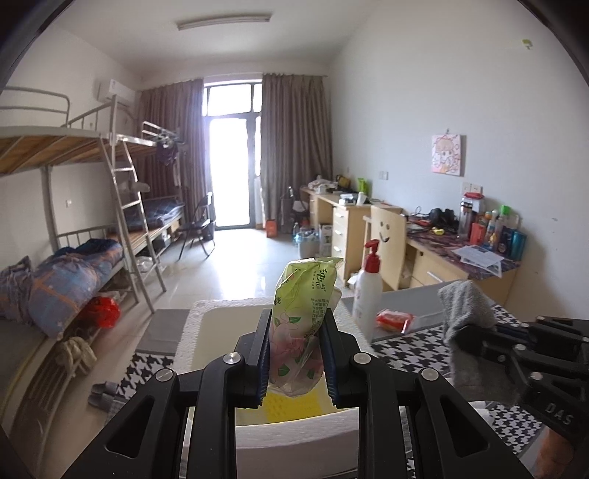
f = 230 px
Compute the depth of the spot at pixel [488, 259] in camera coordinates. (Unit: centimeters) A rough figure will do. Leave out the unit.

78

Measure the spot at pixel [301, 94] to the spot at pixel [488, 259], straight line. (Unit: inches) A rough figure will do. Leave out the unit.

146

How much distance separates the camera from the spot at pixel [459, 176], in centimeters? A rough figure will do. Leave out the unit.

118

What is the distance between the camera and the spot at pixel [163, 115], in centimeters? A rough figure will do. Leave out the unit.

277

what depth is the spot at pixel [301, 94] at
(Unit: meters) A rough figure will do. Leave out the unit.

3.11

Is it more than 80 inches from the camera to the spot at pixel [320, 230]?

yes

